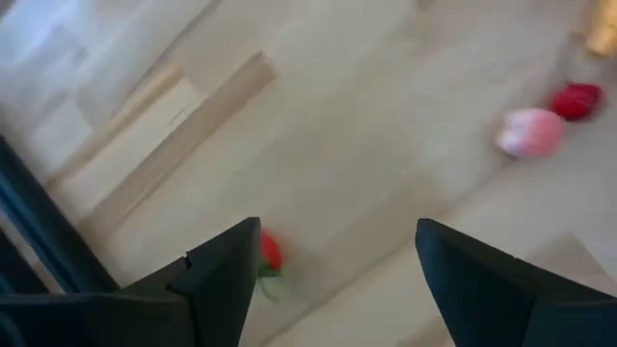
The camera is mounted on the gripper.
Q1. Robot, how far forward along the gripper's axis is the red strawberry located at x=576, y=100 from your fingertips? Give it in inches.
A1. 3.3 inches

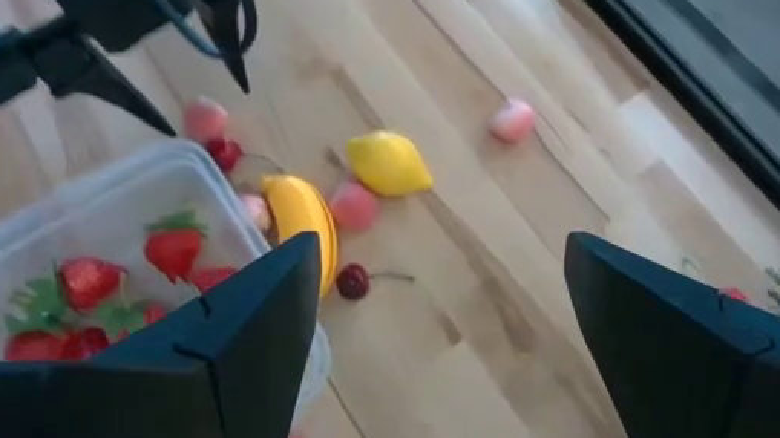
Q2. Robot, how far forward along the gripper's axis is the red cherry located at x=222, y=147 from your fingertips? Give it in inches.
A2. 9.1 inches

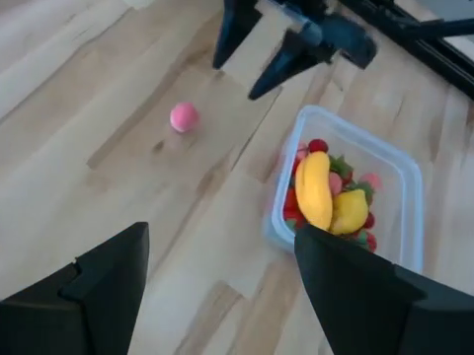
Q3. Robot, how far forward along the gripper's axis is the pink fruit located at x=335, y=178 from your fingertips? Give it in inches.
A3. 10.2 inches

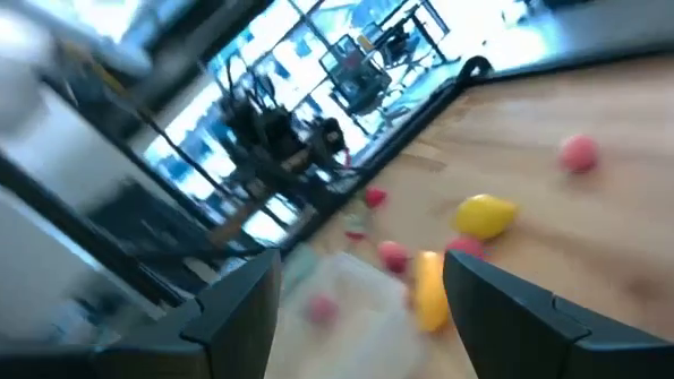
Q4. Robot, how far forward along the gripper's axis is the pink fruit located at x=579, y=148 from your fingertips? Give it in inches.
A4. 9.2 inches

